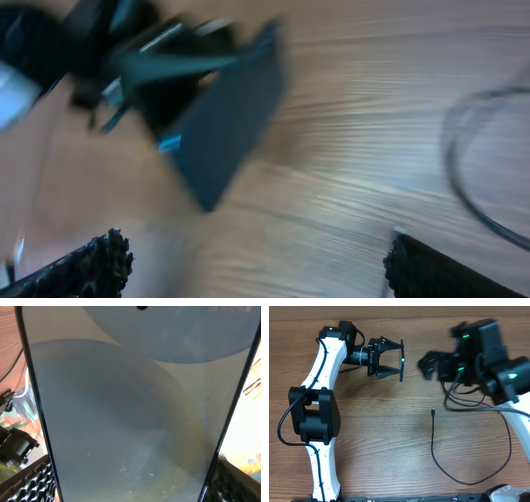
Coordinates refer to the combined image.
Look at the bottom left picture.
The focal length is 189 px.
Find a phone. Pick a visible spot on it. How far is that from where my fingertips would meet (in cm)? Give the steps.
Where the fingertips would meet: at (123, 464), depth ≈ 9.5 cm
Phone: at (136, 398), depth ≈ 7.2 cm
Forward = object depth - fingertip depth = 7.2 - 9.5 = -2.3 cm
Right of the fingertips ≈ 0.5 cm
Down from the fingertips ≈ -3.4 cm
Distance = √(forward² + right² + down²) = √((-2.3)² + 0.5² + (-3.4)²) = 4.1 cm
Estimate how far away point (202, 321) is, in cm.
5.9
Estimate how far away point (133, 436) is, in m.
0.080
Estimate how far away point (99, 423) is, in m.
0.078
